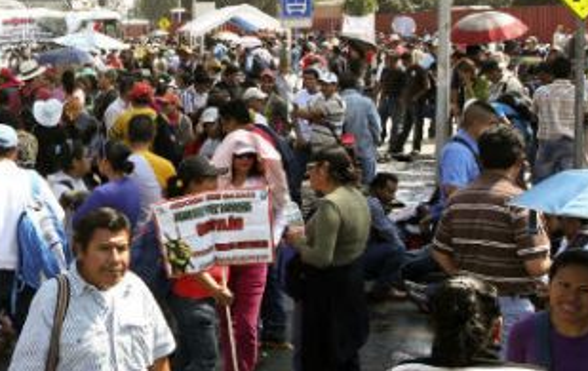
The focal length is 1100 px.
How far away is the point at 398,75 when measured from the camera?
18702 millimetres

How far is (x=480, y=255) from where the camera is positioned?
5.47 meters

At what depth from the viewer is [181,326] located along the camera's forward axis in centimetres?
618

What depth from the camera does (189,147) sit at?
10.7m

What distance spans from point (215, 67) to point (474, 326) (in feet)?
43.3

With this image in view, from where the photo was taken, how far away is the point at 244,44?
31.2 m

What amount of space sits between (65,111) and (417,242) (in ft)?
12.6

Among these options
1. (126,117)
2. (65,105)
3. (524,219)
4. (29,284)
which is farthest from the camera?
(65,105)

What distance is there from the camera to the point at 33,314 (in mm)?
3953

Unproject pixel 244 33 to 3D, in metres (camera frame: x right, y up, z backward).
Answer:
(-1.85, 5.79, -41.98)

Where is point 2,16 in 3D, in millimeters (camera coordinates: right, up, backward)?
(-8884, 5179, -32871)

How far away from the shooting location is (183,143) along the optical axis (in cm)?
1155

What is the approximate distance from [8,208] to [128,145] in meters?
1.33

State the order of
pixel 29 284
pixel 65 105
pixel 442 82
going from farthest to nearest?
1. pixel 442 82
2. pixel 65 105
3. pixel 29 284

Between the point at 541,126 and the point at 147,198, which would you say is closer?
the point at 147,198

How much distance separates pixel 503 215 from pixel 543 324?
1.23 meters

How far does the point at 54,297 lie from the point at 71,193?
435 centimetres

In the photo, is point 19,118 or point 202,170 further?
point 19,118

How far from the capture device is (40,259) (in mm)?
6342

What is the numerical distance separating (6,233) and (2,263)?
18cm

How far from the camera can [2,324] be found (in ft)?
25.5

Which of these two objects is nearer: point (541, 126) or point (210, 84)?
point (541, 126)

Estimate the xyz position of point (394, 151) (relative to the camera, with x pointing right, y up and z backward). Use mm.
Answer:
(1657, 584, -18897)
